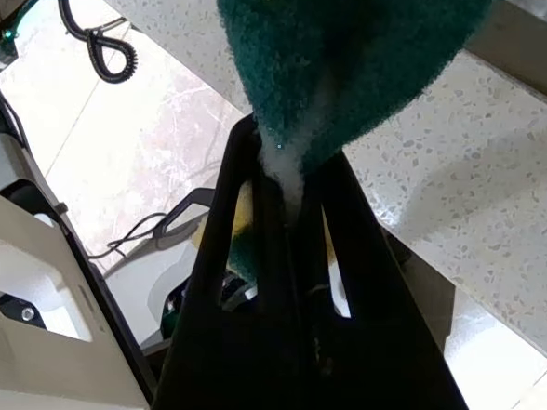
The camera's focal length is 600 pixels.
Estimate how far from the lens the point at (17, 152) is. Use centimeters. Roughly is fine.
Its depth is about 53 centimeters.

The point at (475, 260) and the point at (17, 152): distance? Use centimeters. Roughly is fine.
Somewhere around 41 centimeters.

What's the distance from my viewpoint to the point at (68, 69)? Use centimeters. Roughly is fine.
173 centimeters.

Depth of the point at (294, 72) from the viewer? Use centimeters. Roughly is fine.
It's about 10 centimeters away.

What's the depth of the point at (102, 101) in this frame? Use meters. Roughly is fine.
1.66 meters, roughly.

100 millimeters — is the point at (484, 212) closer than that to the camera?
nope

